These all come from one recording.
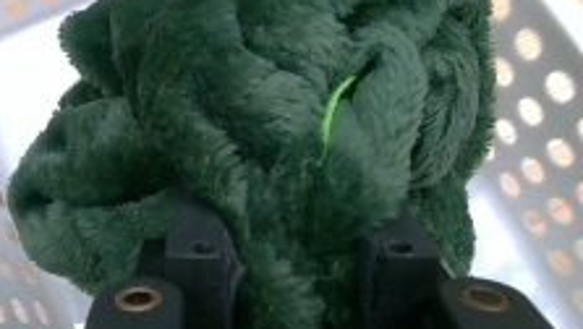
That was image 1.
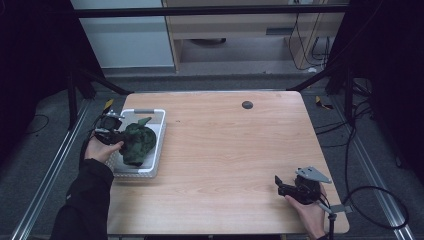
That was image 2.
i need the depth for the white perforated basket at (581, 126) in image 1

Roughly 15.6cm.

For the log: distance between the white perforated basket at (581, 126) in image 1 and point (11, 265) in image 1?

About 16.7cm apart.

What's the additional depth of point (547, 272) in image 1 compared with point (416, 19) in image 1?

Point (547, 272) in image 1 is farther by 9.9cm.

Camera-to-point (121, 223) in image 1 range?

About 9.6cm from the camera.

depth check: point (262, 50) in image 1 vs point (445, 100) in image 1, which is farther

Looks like point (445, 100) in image 1.

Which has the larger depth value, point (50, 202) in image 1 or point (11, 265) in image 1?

Point (11, 265) in image 1 is deeper.

